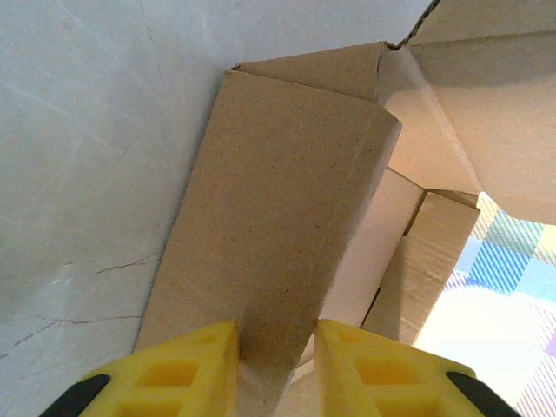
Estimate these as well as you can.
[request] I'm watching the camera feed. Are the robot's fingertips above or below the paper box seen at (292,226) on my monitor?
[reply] below
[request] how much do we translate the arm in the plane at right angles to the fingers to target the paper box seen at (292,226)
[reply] right by 0.2 inches, up by 1.2 inches
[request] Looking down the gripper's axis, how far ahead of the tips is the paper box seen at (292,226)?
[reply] 0.4 inches
